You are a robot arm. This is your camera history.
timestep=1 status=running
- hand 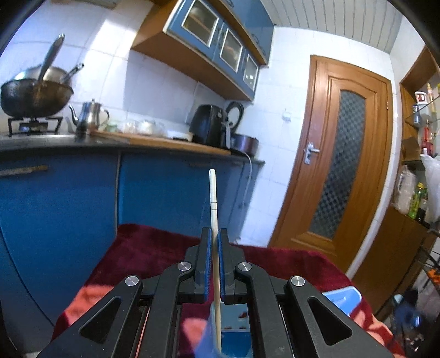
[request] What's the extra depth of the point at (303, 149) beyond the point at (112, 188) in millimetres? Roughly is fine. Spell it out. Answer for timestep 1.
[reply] eight hundred thirty-three millimetres
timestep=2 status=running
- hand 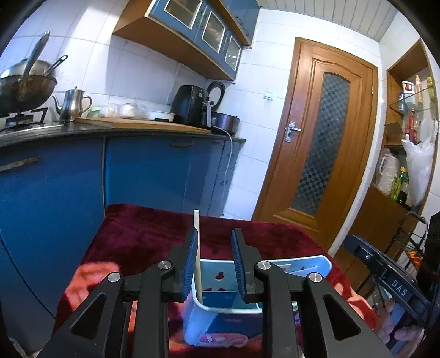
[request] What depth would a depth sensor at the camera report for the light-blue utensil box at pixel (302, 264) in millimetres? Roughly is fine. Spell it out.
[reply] one hundred ninety-four millimetres
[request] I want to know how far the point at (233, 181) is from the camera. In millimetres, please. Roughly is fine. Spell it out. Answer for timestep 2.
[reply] one thousand five hundred ninety-nine millimetres
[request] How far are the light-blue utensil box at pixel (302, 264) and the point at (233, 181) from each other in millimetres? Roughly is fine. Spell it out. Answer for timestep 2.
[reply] one thousand four hundred fifteen millimetres
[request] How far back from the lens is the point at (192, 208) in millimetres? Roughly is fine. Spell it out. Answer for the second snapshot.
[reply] one thousand thirty-five millimetres
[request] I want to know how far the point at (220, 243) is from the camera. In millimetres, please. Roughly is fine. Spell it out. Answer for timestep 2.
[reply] three hundred sixty-six millimetres
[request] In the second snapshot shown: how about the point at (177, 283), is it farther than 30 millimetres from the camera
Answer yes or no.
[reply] yes
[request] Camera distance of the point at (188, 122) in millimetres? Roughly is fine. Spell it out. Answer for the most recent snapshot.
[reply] one thousand eleven millimetres
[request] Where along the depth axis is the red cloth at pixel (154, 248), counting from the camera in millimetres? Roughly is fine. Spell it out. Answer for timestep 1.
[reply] three hundred twenty-five millimetres
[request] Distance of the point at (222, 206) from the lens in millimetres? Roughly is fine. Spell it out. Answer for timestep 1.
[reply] one thousand forty-six millimetres
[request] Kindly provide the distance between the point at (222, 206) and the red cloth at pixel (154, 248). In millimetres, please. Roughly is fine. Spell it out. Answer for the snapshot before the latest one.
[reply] seven hundred forty millimetres
